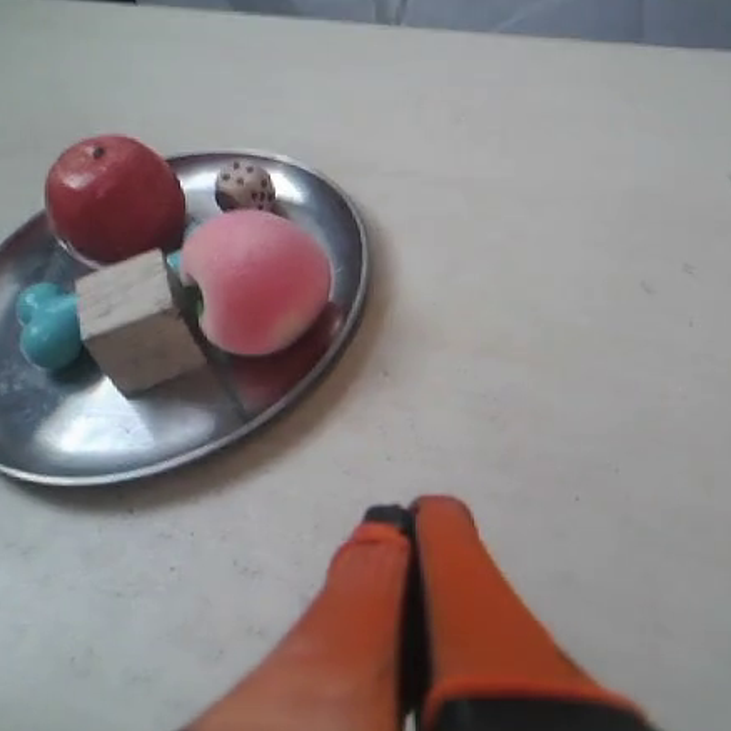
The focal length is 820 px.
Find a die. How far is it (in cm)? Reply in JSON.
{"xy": [244, 184], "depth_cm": 52.2}
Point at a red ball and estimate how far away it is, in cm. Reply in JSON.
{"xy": [114, 196], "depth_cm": 48.2}
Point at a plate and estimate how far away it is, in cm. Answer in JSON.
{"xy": [55, 429], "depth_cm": 45.3}
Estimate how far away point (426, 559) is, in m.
0.10
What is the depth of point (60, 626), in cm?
38.3
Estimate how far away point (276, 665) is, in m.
0.08
